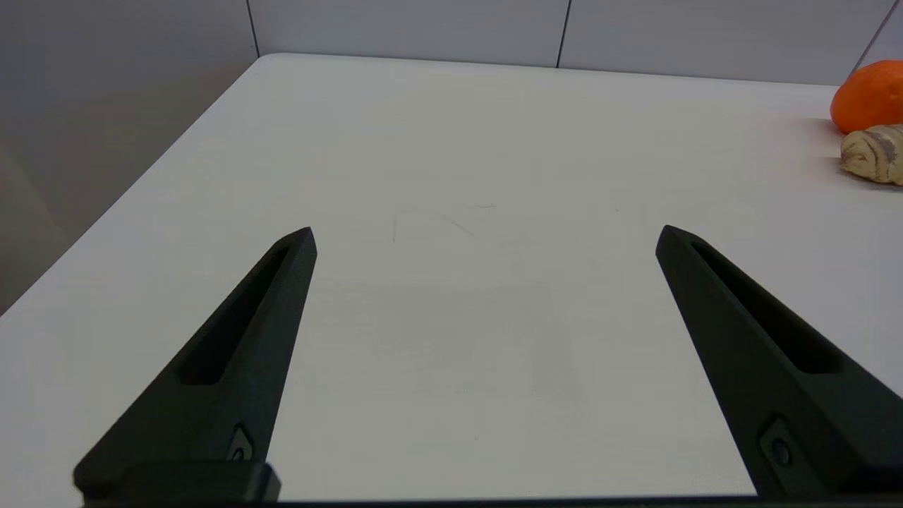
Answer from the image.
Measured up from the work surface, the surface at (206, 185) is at 0 mm.
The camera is 201 mm above the work surface.
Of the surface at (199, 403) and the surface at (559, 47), the surface at (199, 403) is higher.
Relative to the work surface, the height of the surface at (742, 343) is 136 mm.
